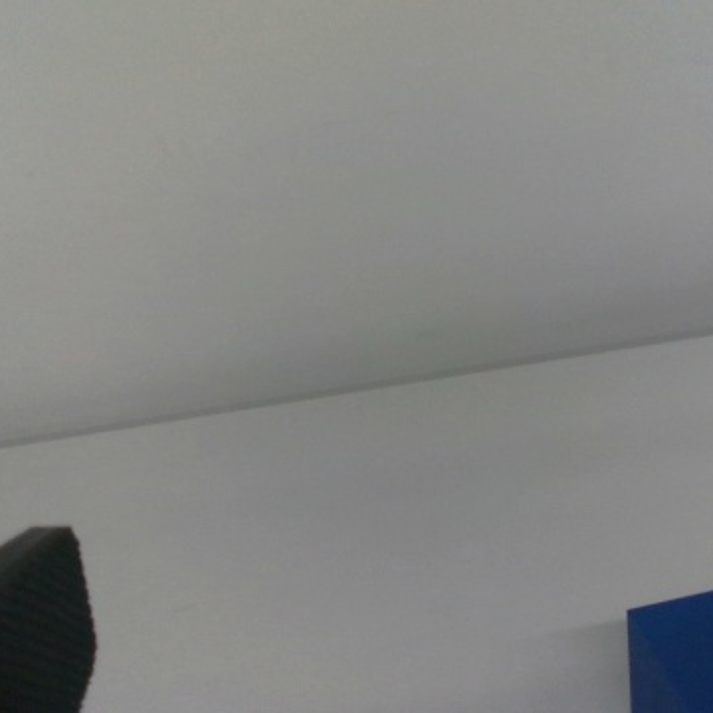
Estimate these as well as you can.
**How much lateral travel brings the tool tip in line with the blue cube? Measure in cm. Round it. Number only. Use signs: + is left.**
-9

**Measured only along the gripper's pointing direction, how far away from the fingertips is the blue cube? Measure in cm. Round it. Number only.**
12

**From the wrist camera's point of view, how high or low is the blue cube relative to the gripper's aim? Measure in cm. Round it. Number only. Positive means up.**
-12

